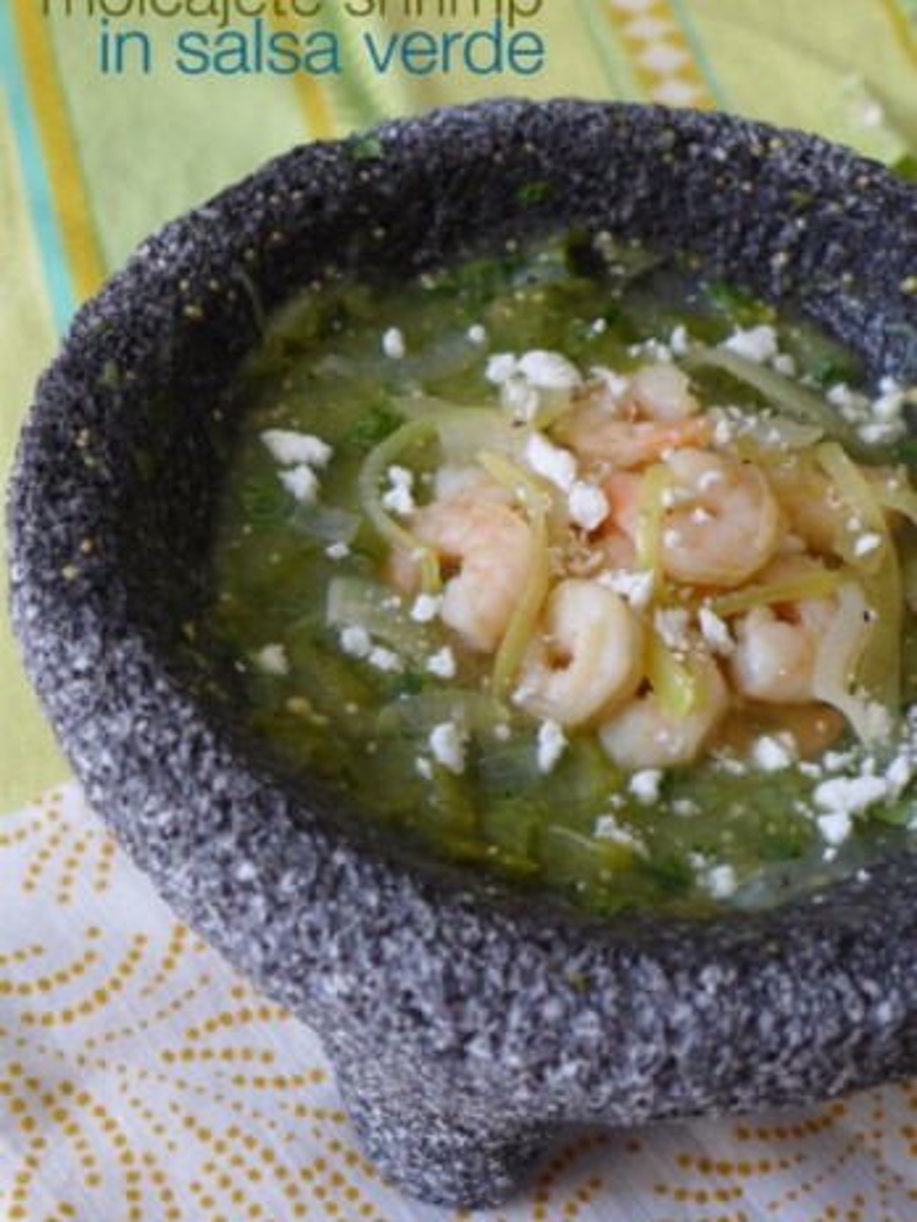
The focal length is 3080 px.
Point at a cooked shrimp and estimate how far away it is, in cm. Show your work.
Location: (625, 438)
Edges: (554, 433), (710, 438)
Apparent size = √((710 - 554)² + (438 - 433)²) = 156 px
Real size ≈ 3.2 cm
Depth = focal length · real size / apparent size = 3080 · 3.2 / 156 = 63.2 cm
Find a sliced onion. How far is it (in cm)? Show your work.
Location: (536, 572)
Edges: (501, 699), (523, 472)
Apparent size = √((523 - 501)² + (699 - 472)²) = 228 px
Real size ≈ 4.4 cm
Depth = focal length · real size / apparent size = 3080 · 4.4 / 228 = 59.4 cm
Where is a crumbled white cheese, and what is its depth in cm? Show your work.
Location: (849, 794)
Edges: (815, 799), (886, 788)
Apparent size = √((886 - 815)² + (799 - 788)²) = 72 px
Real size ≈ 1.4 cm
Depth = focal length · real size / apparent size = 3080 · 1.4 / 72 = 59.9 cm
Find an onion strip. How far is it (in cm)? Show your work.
Location: (873, 583)
Edges: (836, 443), (894, 717)
Apparent size = √((894 - 836)² + (717 - 443)²) = 280 px
Real size ≈ 5.6 cm
Depth = focal length · real size / apparent size = 3080 · 5.6 / 280 = 61.6 cm
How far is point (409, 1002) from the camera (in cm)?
53.9
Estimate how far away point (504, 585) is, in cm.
59.8
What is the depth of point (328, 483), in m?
0.637
